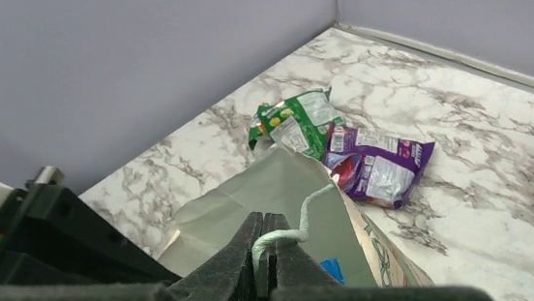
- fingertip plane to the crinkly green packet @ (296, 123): 0.350 m.
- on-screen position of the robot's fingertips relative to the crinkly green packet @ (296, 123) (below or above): Below.
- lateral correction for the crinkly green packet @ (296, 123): Right.
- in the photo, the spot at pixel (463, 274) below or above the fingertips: Below.
